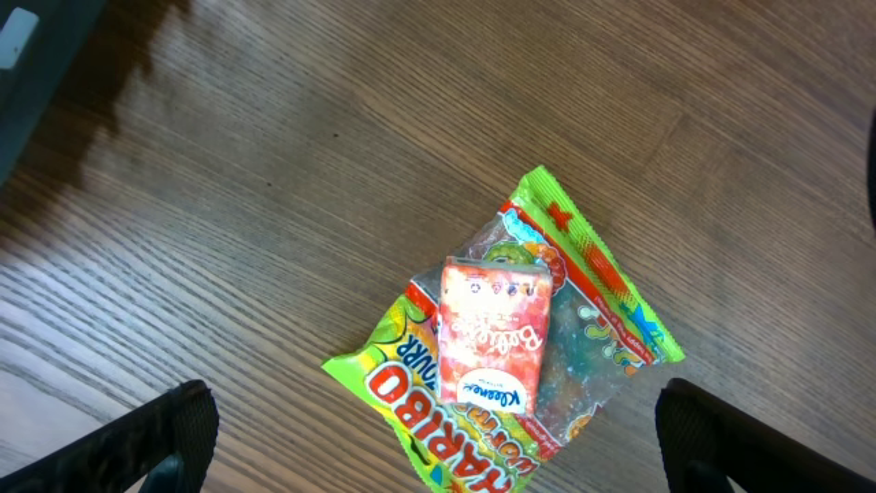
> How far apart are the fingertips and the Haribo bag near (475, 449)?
17.4 centimetres
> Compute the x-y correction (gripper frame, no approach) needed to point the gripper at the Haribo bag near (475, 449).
2.1 centimetres to the right / 13.9 centimetres down
